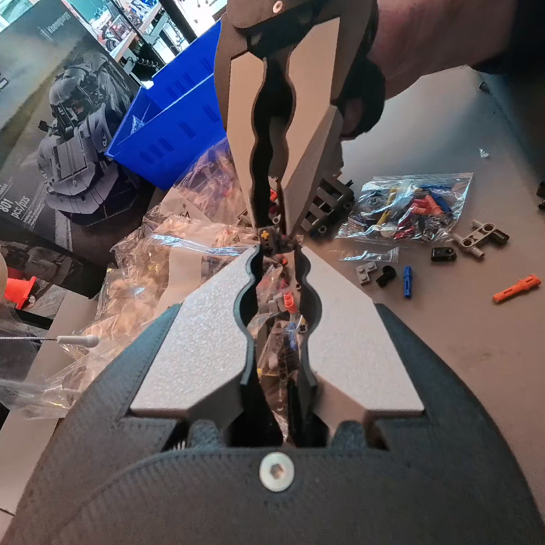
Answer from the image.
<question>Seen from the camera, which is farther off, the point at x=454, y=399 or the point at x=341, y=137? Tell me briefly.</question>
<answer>The point at x=341, y=137.</answer>
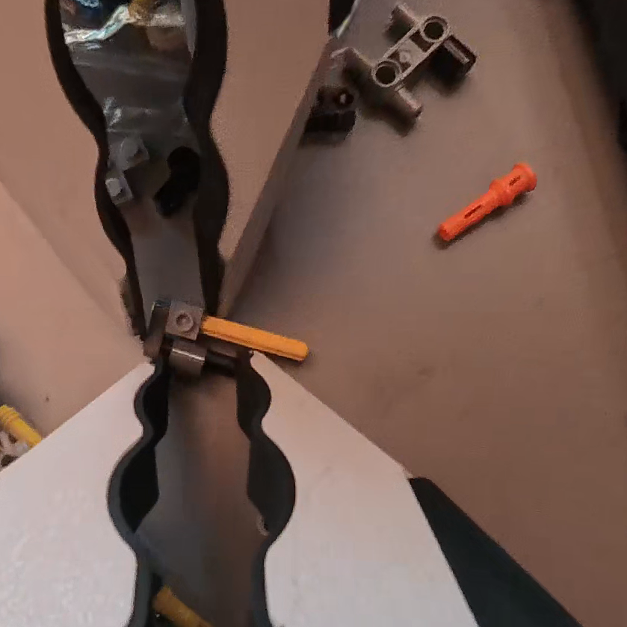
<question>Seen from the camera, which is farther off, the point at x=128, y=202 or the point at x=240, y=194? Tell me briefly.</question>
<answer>The point at x=128, y=202.</answer>
